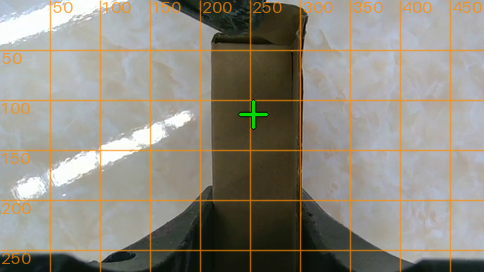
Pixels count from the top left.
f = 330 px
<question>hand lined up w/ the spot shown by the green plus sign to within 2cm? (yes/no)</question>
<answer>No</answer>
